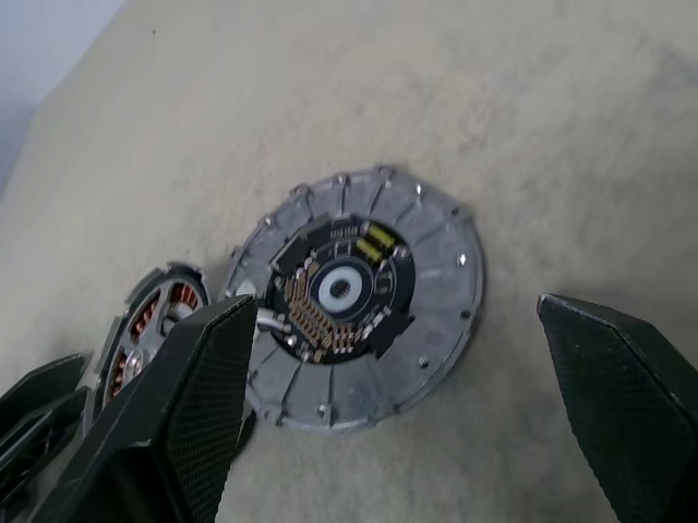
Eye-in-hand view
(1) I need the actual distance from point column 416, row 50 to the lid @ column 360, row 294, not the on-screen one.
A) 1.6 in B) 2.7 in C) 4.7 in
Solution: C
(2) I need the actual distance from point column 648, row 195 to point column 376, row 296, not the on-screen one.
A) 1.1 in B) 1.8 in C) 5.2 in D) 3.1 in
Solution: D
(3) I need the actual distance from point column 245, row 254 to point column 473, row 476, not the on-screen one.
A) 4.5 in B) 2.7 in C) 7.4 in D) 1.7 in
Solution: A
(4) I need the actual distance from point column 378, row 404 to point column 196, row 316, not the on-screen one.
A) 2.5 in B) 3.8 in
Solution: A
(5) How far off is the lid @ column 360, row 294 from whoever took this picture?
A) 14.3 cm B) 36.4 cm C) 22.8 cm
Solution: A
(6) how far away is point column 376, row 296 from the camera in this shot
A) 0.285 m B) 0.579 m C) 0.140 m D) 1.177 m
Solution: C
